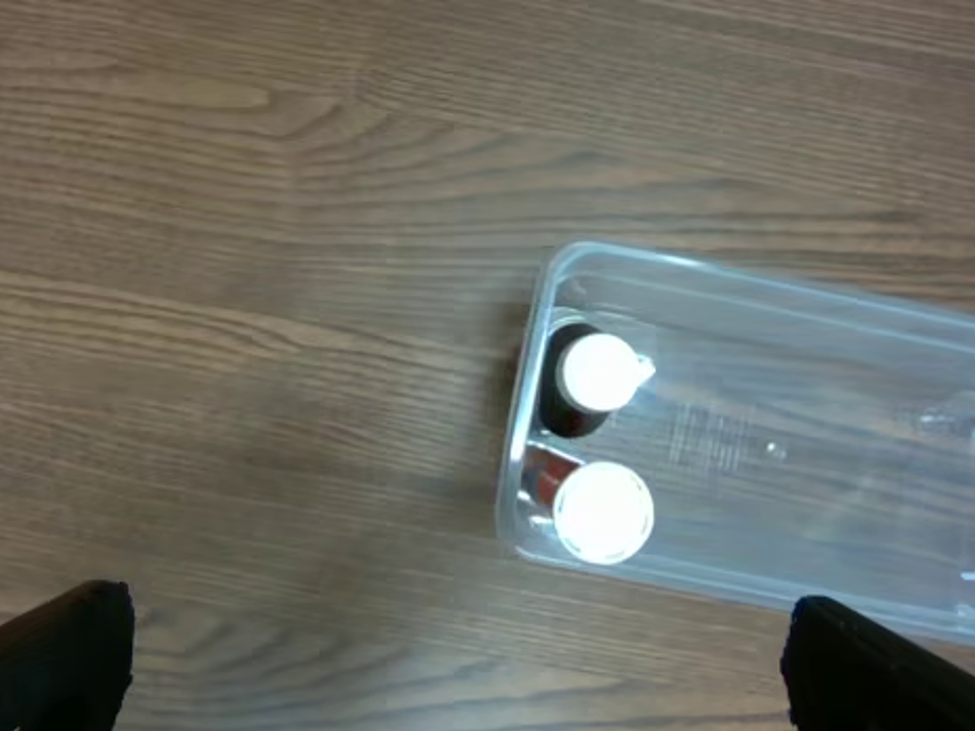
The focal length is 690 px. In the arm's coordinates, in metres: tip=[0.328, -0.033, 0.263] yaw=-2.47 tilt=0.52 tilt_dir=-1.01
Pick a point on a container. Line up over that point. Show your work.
Container: at (866, 442)
Spot straight below the gripper: (420, 475)
Offset right in the image ~ 0.250 m
Offset up in the image ~ 0.020 m
Image right, in the arm's axes = (cos(yaw), sin(yaw)) = (cos(-2.47), sin(-2.47)) = (-0.783, -0.622)
Image up, in the arm's axes = (-sin(yaw), cos(yaw)) = (0.622, -0.783)
Move = offset right * image right + offset up * image up = 0.250 * (-0.783, -0.622) + 0.020 * (0.622, -0.783) = (-0.183, -0.171) m
Goal = tip + move = (0.328, -0.033) + (-0.183, -0.171) = (0.145, -0.204) m
Distance to move = sqrt((-0.183)**2 + (-0.171)**2) = 0.250 m
Lined up already (within 0.02 m)? 0.250 >= 0.02, so no
